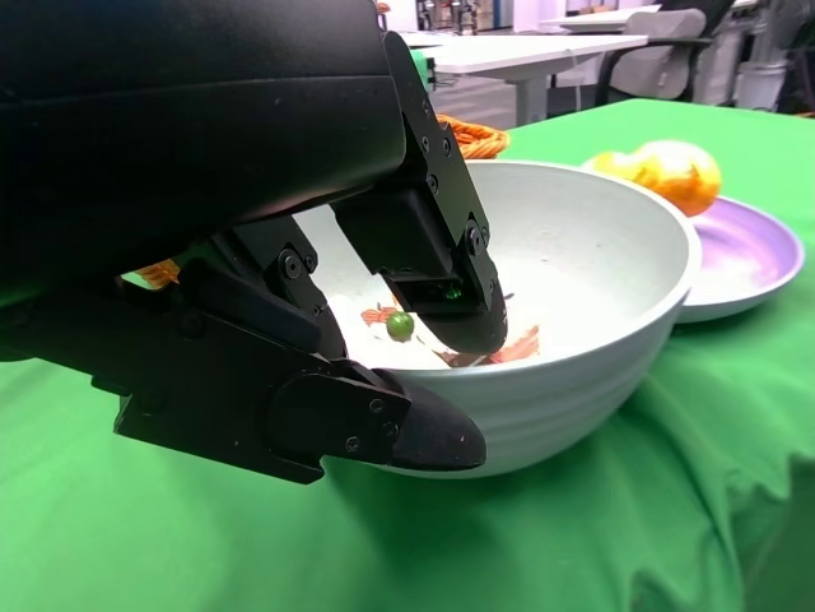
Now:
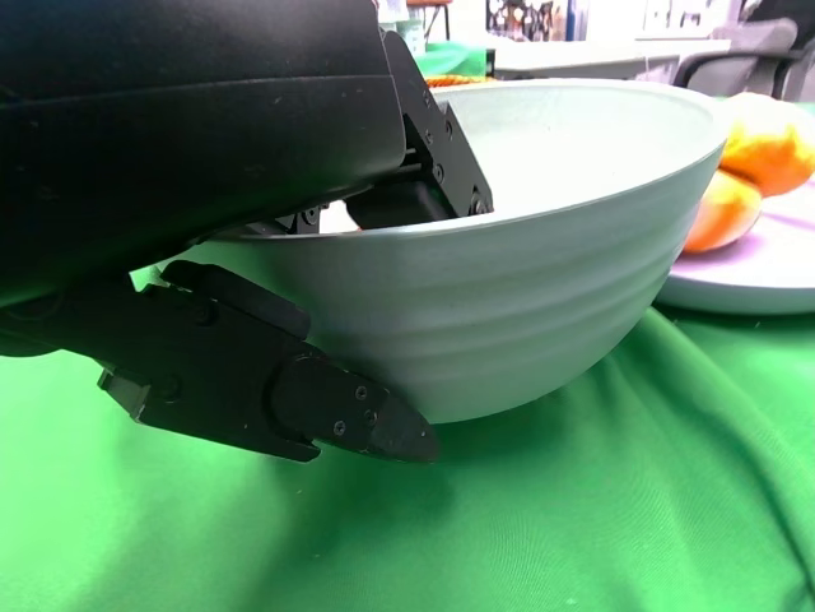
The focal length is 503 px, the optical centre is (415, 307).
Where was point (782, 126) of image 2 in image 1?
[687, 167]
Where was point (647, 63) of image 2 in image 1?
[574, 59]
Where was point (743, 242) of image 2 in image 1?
hidden
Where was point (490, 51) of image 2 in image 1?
[430, 59]
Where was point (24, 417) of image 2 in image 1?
[93, 471]
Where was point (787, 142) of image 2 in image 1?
[692, 181]
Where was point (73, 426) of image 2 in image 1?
[140, 474]
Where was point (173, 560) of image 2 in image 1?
[264, 572]
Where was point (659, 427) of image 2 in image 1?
[609, 426]
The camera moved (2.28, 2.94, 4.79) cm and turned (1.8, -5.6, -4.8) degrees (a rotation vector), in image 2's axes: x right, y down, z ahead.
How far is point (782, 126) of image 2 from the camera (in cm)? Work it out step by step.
Same point in image 1: (687, 167)
Lens distortion: small
Corrected for the turn = (687, 167) rotated by (-1.8, 5.6, 4.8) degrees = (763, 202)
Parallax in y = 202 - 126 = 76 px
Pixels from centre = 202 - 307 = -105 px
Depth = (focal length × move down - pixels from centre × move ahead) / parallax = (503 × 2.94 - (-105) × 4.79) / 76 = (1478.82 - (-502.95)) / 76 = 1981.77 / 76 = 26.1 cm
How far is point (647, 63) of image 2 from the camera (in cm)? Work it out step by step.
Same point in image 1: (574, 59)
Lens distortion: small
Corrected for the turn = (574, 59) rotated by (-1.8, 5.6, 4.8) degrees = (647, 86)
Parallax in y = 86 - 63 = 23 px
Pixels from centre = 86 - 307 = -221 px
Depth = (focal length × move down - pixels from centre × move ahead) / parallax = (503 × 2.94 - (-221) × 4.79) / 23 = (1478.82 - (-1058.59)) / 23 = 2537.41 / 23 = 110.3 cm
